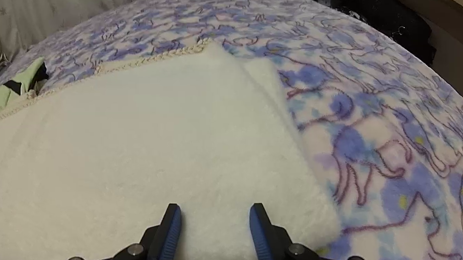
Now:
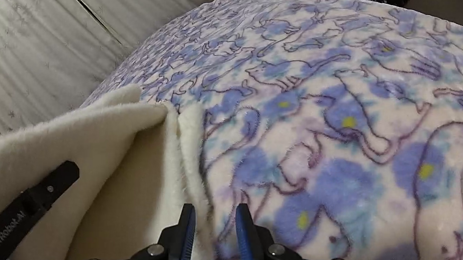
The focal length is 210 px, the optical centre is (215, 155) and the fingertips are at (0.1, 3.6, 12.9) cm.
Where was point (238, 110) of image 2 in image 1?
[325, 87]
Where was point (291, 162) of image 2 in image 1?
[390, 152]
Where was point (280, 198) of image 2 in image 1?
[382, 180]
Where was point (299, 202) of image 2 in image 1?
[399, 187]
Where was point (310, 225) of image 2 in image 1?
[409, 206]
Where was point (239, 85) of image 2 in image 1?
[318, 66]
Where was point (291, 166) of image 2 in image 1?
[390, 155]
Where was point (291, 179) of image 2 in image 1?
[390, 166]
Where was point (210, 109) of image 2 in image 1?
[284, 72]
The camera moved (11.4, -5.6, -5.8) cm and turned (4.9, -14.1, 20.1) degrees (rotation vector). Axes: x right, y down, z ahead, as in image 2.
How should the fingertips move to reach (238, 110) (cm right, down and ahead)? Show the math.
Same point in image 1: (325, 87)
Lens distortion: too large to triangulate
Estimated depth ≈ 24.3 cm
Right of the camera = (x - centre x) · depth / focal length = (238 - 215) · 24.3 / 210 = 2.7 cm
Down from the camera = (y - centre y) · depth / focal length = (110 - 155) · 24.3 / 210 = -5.2 cm
From the fingertips = (right, down, depth) - fingertips = (2.7, -5.2, 24.3) - (0.1, 3.6, 12.9) = (2.6, -8.8, 11.4) cm
Would the fingertips close on that exact spot? no
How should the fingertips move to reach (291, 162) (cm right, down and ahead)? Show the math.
Same point in image 1: (390, 152)
Lens distortion: too large to triangulate
Estimated depth ≈ 15.8 cm
Right of the camera ≈ 6.1 cm
Down from the camera ≈ 0.6 cm
From the fingertips = (right, down, depth) - fingertips = (6.1, 0.6, 15.8) - (0.1, 3.6, 12.9) = (6.0, -3.0, 2.9) cm
Would the fingertips close on that exact spot? no
